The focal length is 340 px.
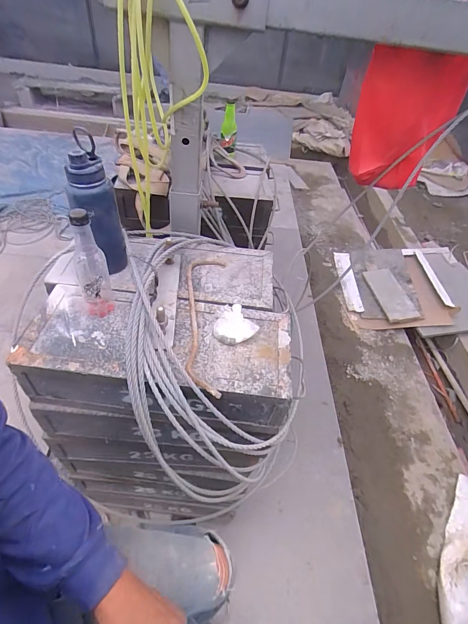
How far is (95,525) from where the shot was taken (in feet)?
1.21

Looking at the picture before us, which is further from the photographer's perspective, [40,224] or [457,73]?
[40,224]

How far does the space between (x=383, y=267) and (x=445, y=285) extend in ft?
1.27

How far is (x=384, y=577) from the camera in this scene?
116.6 centimetres

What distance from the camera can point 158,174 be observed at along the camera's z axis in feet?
3.36

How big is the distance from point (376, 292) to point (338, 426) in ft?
3.45

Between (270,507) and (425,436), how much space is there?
0.84 meters

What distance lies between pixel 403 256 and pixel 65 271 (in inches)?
90.97

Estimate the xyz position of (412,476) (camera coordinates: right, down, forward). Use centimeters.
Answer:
(76.8, 70.6, 145.0)

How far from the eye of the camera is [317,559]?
115.0 cm

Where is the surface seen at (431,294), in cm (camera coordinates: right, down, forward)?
(124.9, -11.0, 213.6)

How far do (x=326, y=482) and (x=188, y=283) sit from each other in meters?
1.01

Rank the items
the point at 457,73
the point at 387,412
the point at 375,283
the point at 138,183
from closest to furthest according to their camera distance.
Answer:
the point at 457,73 → the point at 138,183 → the point at 387,412 → the point at 375,283

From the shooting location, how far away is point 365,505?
4.351 feet

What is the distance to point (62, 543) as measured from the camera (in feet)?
1.15

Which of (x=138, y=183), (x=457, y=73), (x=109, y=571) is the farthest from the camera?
(x=138, y=183)

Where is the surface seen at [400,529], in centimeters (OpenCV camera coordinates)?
(64.4, 84.0, 130.3)

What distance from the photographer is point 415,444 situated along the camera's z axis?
1.54 m

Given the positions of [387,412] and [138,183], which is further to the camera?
[387,412]

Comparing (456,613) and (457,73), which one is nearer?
(457,73)

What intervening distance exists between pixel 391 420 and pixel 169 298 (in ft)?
4.56

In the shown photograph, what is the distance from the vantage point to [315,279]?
2225 millimetres

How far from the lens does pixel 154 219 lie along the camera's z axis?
107.4cm
